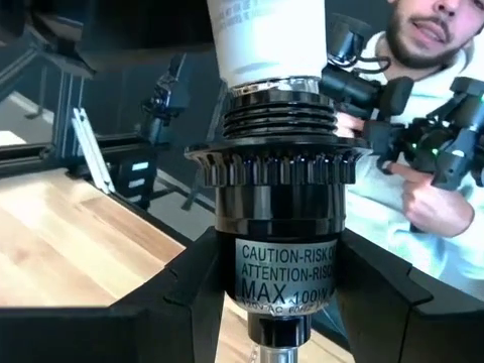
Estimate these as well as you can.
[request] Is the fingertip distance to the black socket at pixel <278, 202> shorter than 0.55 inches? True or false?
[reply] false
